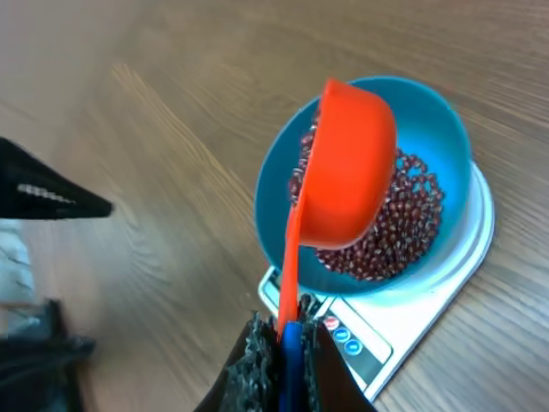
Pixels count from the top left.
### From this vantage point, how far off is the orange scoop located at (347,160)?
13.2 cm

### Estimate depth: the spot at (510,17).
33.8 cm

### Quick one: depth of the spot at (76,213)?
27.2 cm

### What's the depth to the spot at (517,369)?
24.8 cm

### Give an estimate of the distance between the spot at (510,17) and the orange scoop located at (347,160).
33.1 cm

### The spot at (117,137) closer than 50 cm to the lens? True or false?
false

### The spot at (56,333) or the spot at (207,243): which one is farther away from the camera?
the spot at (56,333)

